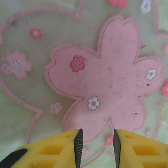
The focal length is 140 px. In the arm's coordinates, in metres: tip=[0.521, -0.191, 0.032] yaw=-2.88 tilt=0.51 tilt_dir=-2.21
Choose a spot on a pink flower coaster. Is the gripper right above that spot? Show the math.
Pink flower coaster: pixel (106, 81)
Spot straight below the gripper: (90, 118)
Error right in the picture ≈ 0.012 m
Error up in the picture ≈ 0.029 m
Picture right, in the arm's axes = (cos(yaw), sin(yaw)) = (cos(-2.88), sin(-2.88)) = (-0.966, -0.259)
Picture up, in the arm's axes = (-sin(yaw), cos(yaw)) = (0.259, -0.966)
Move = error right * picture right + error up * picture up = 0.012 * (-0.966, -0.259) + 0.029 * (0.259, -0.966) = (-0.004, -0.031) m
Goal = tip + move = (0.521, -0.191) + (-0.004, -0.031) = (0.517, -0.222) m
Distance to move = sqrt((-0.004)^2 + (-0.031)^2) = 0.031 m
Lined up (within 0.02 m)? 0.031 >= 0.02, so no
